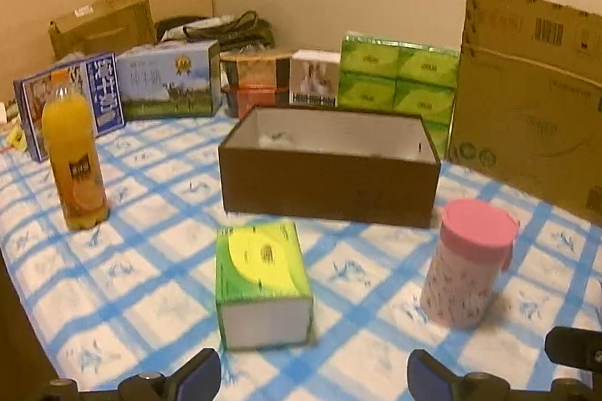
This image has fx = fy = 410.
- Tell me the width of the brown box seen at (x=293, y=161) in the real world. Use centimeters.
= 33.6
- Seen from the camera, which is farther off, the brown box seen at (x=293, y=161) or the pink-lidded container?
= brown box
